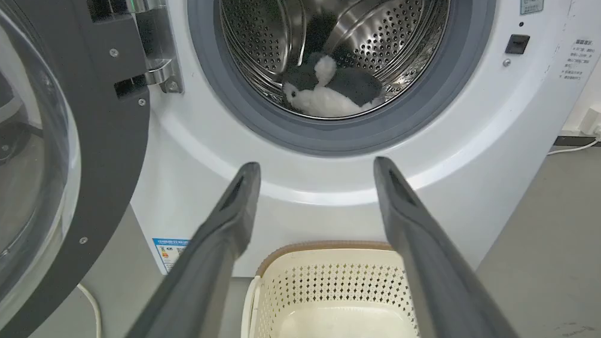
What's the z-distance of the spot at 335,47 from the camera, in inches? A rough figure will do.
About 27in.

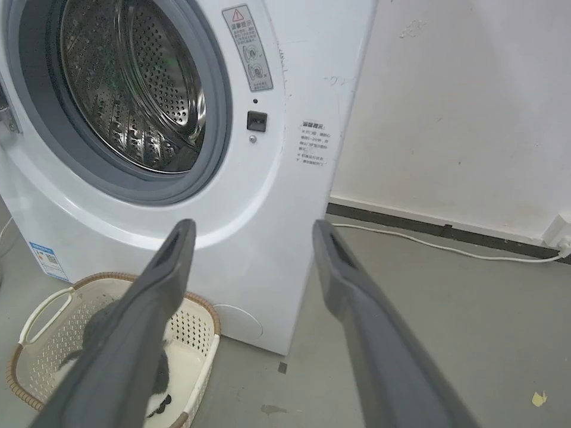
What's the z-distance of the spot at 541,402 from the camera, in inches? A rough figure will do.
About 24in.

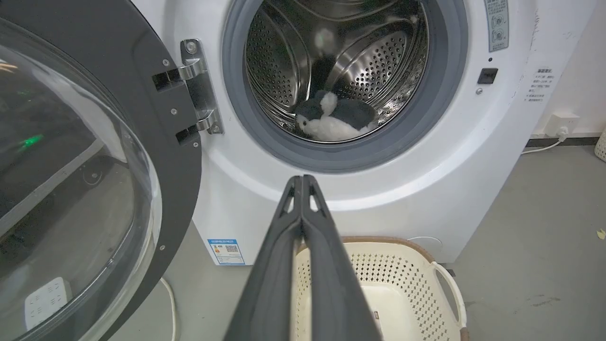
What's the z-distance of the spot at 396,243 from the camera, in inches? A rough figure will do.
About 19in.

